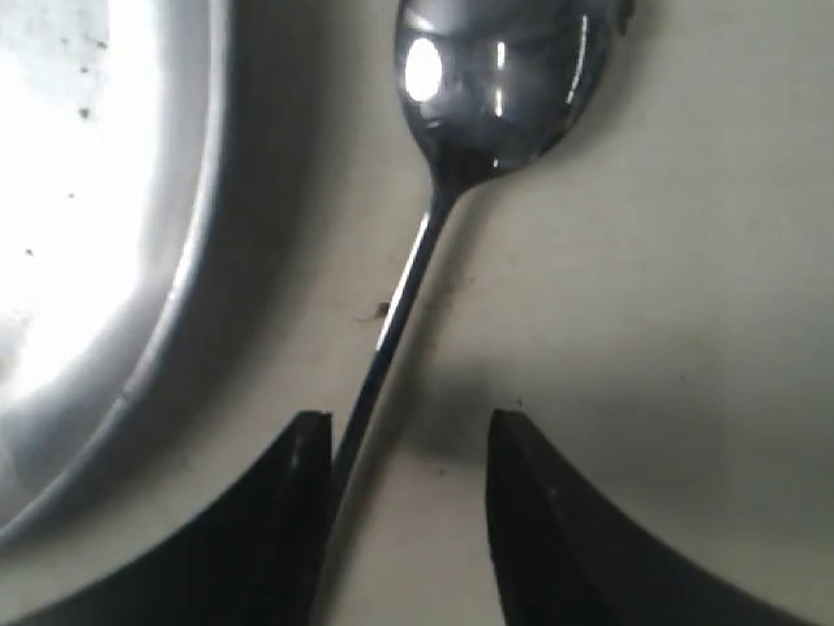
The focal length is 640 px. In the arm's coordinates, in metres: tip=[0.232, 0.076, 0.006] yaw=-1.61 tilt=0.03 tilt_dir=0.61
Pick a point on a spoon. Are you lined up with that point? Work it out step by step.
Spoon: at (443, 196)
Where the gripper would land: (413, 408)
Offset right in the picture ~ 0.004 m
Offset up in the picture ~ 0.046 m
Picture right, in the arm's axes = (cos(yaw), sin(yaw)) = (cos(-1.61), sin(-1.61)) = (-0.039, -0.999)
Picture up, in the arm's axes = (-sin(yaw), cos(yaw)) = (0.999, -0.039)
Move = offset right * picture right + offset up * picture up = 0.004 * (-0.039, -0.999) + 0.046 * (0.999, -0.039) = (0.046, -0.006) m
Target = tip + move = (0.232, 0.076) + (0.046, -0.006) = (0.278, 0.070) m
Distance to move = sqrt(0.046**2 + (-0.006)**2) = 0.046 m
Lined up (within 0.02 m)? 0.046 >= 0.02, so no
